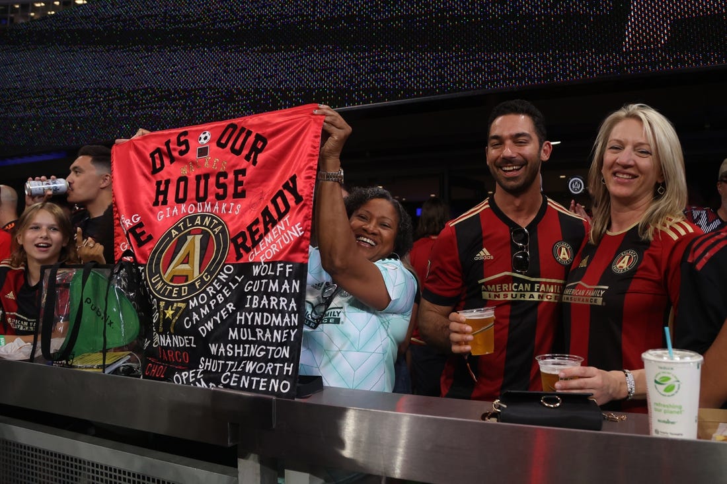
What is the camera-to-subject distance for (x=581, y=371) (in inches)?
49.0

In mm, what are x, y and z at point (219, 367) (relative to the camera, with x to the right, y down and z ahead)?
(-350, 304, 1438)

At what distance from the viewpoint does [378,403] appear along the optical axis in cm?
123

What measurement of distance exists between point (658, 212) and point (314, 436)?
1101mm

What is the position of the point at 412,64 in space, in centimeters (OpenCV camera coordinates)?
(31, -110, 369)

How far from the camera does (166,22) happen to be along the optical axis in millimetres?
4699

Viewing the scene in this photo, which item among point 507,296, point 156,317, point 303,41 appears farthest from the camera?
point 303,41

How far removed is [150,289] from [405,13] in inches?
109

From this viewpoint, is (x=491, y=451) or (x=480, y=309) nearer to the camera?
(x=491, y=451)

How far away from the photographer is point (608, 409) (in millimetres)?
1636

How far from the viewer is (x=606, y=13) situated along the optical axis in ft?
10.4

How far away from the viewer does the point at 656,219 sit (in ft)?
5.31

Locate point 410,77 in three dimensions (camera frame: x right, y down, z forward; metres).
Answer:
(0.29, -1.02, 3.70)

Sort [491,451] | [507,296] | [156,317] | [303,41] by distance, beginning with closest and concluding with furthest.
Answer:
[491,451]
[156,317]
[507,296]
[303,41]

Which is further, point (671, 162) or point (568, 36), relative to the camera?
point (568, 36)

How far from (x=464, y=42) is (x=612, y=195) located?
2.10m

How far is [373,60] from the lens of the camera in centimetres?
385

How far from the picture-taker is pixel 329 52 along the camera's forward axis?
397 centimetres

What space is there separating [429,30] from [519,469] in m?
3.13

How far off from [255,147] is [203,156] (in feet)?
0.53

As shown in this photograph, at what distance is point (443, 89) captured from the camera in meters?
3.61

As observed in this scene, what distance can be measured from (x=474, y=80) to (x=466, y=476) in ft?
9.32

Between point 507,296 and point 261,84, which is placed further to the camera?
point 261,84
